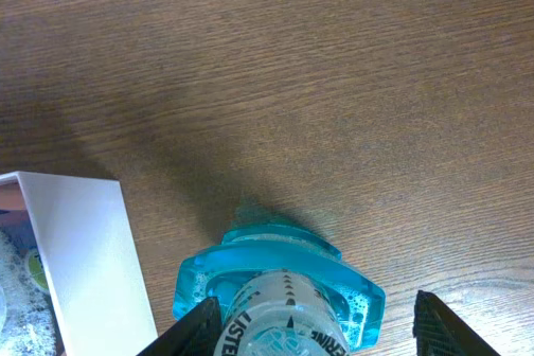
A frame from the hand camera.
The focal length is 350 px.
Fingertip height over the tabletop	155 mm
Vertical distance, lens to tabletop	250 mm
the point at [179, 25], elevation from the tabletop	0 mm
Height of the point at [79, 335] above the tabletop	83 mm
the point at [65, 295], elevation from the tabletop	84 mm
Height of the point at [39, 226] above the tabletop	90 mm
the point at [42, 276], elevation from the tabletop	90 mm
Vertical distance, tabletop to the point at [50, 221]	82 mm
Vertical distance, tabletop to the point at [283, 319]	174 mm
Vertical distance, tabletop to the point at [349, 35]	0 mm
